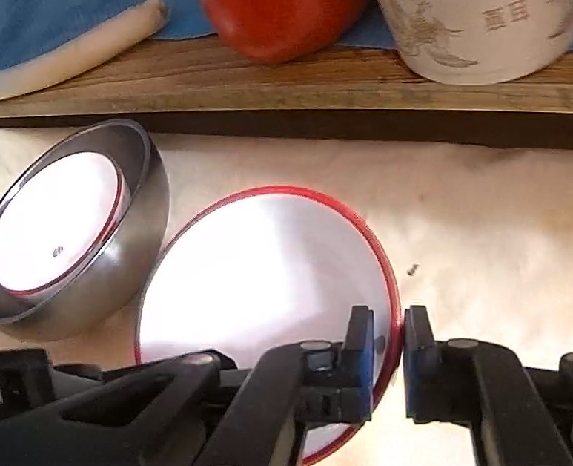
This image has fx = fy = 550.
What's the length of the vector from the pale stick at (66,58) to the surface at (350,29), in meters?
0.191
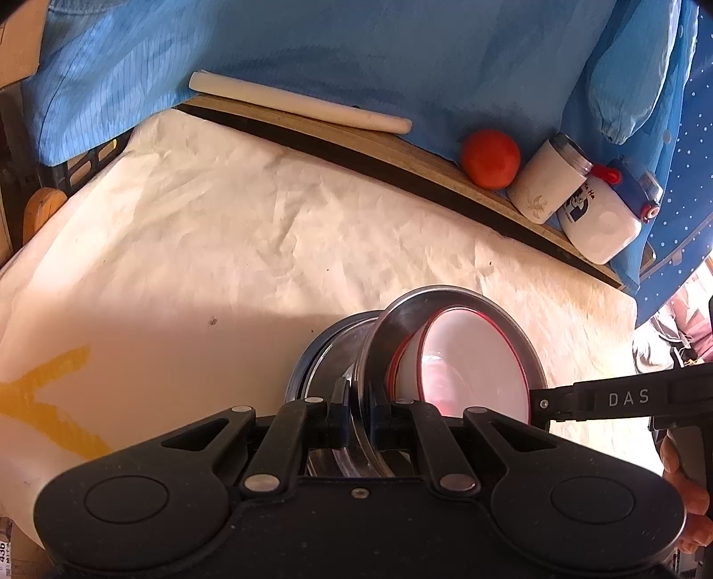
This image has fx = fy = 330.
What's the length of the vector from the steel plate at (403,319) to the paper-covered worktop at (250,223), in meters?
0.177
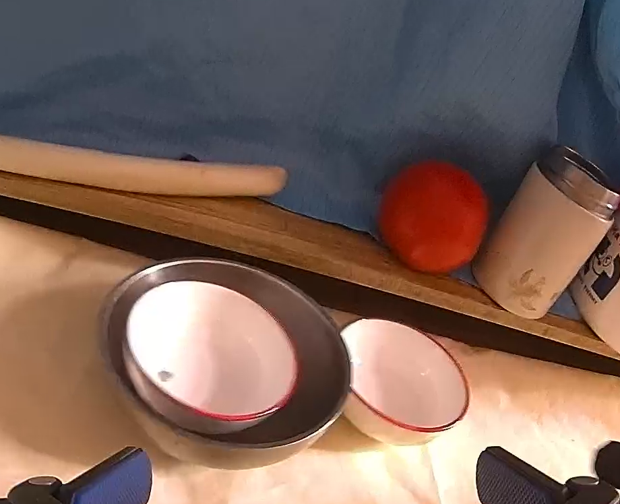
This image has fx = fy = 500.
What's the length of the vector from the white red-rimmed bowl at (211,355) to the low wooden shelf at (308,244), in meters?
0.089
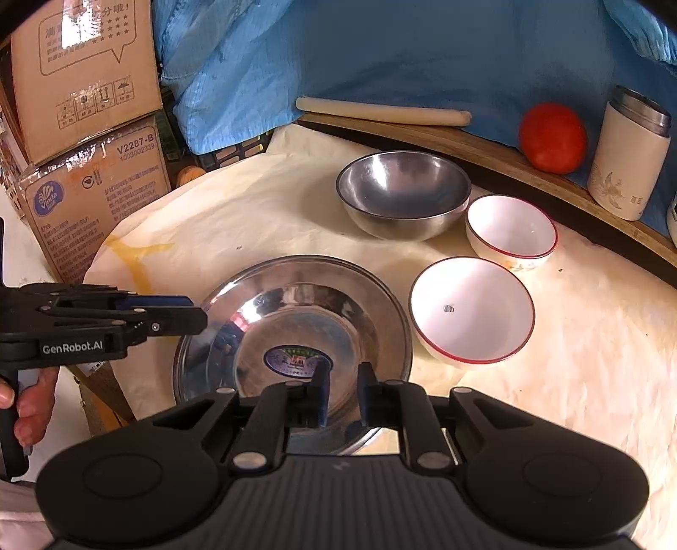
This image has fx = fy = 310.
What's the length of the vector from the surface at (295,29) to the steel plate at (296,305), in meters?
0.360
